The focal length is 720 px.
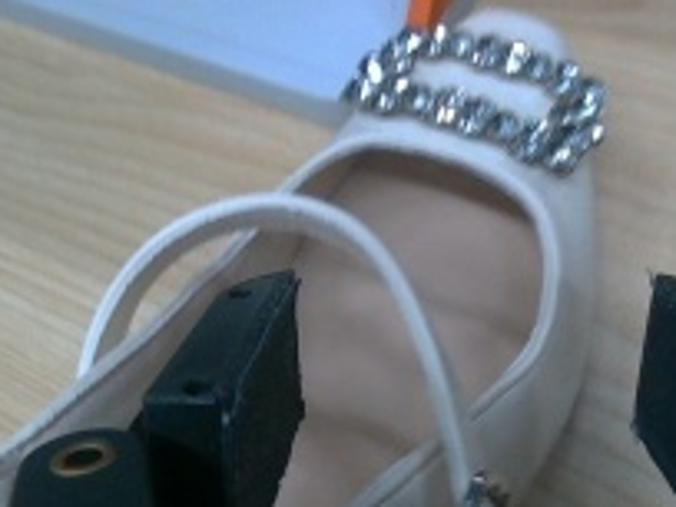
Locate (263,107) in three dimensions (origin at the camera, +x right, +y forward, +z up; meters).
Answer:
(-0.023, 0.232, 0.045)

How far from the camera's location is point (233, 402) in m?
0.072

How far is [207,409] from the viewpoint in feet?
0.232

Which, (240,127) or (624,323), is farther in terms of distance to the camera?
(240,127)

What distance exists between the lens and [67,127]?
24.2 cm

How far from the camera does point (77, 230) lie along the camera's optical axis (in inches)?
8.61

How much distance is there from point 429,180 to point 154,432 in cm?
12.6

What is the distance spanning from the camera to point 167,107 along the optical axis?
23.9cm

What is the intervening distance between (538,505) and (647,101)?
0.123 meters

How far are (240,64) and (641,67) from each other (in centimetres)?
12.1

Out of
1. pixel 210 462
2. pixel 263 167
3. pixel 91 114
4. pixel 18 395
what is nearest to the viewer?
pixel 210 462

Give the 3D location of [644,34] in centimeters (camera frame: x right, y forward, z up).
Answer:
(9.5, 22.0, 6.8)

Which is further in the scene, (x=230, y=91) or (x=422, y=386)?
(x=230, y=91)

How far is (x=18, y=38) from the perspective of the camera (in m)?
0.270

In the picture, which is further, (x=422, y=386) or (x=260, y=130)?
(x=260, y=130)

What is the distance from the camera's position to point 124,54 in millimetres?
253

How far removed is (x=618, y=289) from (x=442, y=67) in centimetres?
7.0

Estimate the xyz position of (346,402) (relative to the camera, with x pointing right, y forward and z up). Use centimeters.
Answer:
(0.2, 17.5, -3.6)

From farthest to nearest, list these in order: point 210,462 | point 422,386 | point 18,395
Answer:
point 18,395, point 422,386, point 210,462

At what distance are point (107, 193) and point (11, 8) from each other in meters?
0.096

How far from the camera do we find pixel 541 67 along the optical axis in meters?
0.168

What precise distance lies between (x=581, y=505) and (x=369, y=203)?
90 millimetres

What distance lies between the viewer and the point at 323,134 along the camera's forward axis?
22.2 centimetres
